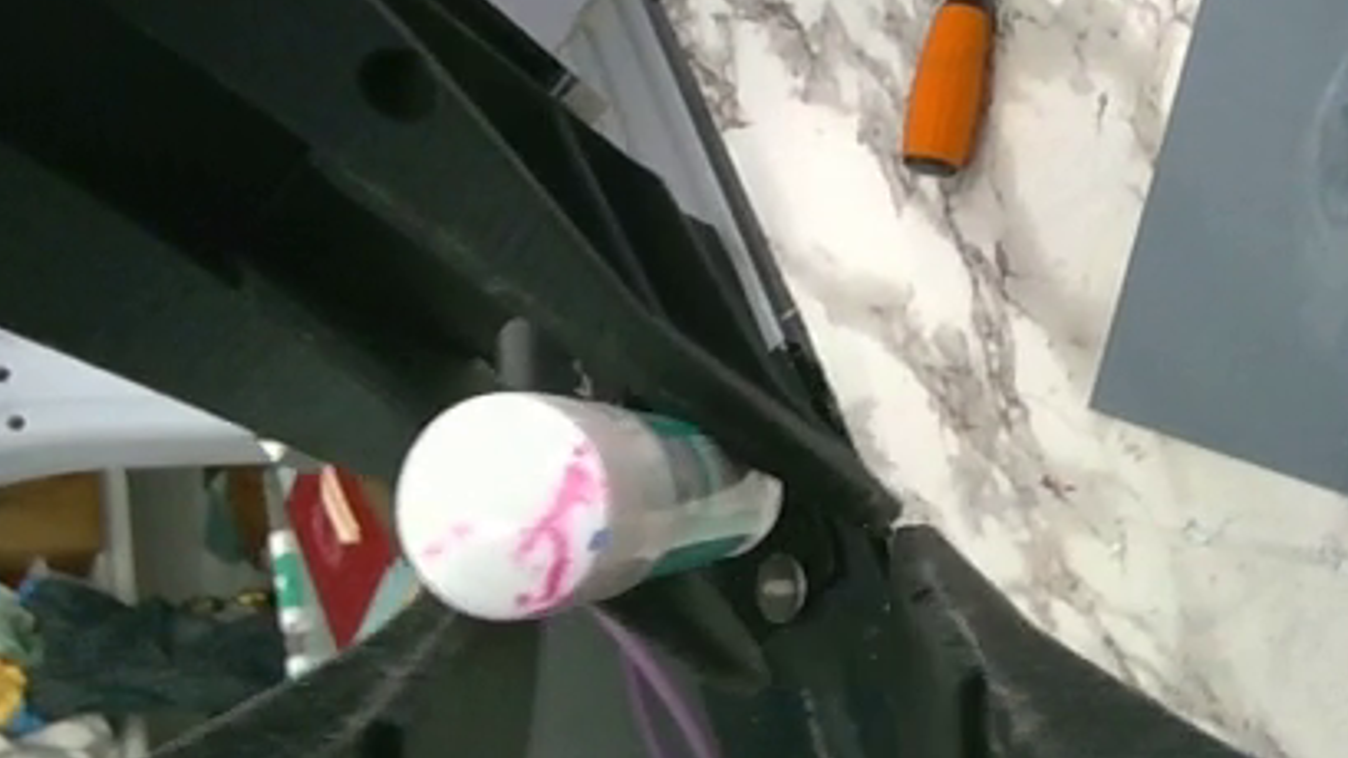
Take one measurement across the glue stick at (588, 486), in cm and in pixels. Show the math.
Actual size: about 1.7 cm
Endpoints: (588, 403), (588, 601)
Size in the image = 601 - 403 = 198 px
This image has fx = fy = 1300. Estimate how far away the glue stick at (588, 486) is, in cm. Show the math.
Depth = focal length * actual size / size in the image = 1300 * 1.7 / 198 = 11.2 cm
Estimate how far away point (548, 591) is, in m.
0.110
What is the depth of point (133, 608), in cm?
208.8
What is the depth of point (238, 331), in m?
0.153
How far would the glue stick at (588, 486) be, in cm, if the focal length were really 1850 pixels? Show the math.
Depth = focal length * actual size / size in the image = 1850 * 1.7 / 198 = 15.9 cm
